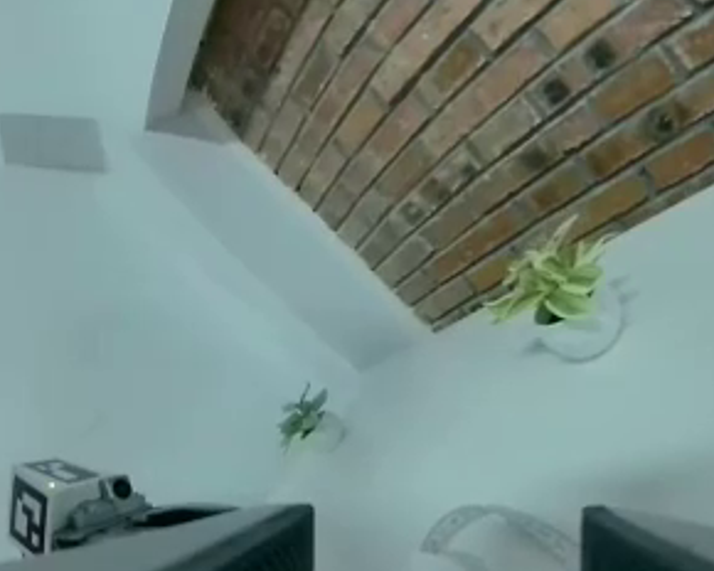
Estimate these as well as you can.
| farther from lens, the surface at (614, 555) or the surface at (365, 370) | The surface at (365, 370). |
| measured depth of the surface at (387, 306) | 81 cm. |
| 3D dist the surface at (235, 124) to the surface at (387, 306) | 51 cm. |
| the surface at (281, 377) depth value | 78 cm. |
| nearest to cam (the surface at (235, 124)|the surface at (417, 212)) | The surface at (417, 212). |
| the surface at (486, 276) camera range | 66 cm. |
